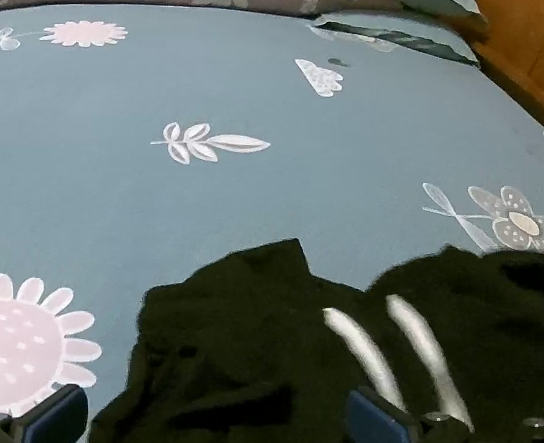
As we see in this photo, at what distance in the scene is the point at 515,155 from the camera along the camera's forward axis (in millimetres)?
670

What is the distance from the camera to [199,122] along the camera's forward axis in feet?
1.66

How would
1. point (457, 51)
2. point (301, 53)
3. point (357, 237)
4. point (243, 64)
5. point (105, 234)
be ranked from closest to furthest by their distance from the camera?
point (105, 234) < point (357, 237) < point (243, 64) < point (301, 53) < point (457, 51)

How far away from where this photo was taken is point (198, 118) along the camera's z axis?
0.51 meters

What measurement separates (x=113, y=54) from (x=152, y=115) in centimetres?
20.1

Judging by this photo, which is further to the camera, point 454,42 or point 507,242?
point 454,42

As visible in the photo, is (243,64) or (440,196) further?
(243,64)

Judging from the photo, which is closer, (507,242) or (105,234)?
(105,234)

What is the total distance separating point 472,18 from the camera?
0.99 meters

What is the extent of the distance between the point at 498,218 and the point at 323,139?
23.1cm

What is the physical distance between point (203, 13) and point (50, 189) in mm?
623

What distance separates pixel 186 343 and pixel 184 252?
14.2cm

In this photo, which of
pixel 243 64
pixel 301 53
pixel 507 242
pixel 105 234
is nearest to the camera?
pixel 105 234

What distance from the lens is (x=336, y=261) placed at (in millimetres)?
379

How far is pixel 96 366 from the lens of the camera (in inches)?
10.34

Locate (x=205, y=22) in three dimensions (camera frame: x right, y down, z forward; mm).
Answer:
(-116, -381, 804)

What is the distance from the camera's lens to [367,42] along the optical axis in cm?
91.4

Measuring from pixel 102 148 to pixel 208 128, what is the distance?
0.12 meters

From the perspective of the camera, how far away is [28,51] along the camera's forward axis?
0.60 m

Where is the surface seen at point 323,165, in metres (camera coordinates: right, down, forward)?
(0.055, -0.060, 0.489)

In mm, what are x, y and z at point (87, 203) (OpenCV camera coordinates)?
(-157, -18, 371)

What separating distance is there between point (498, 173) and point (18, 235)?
599 millimetres

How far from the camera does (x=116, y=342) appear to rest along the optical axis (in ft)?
0.91
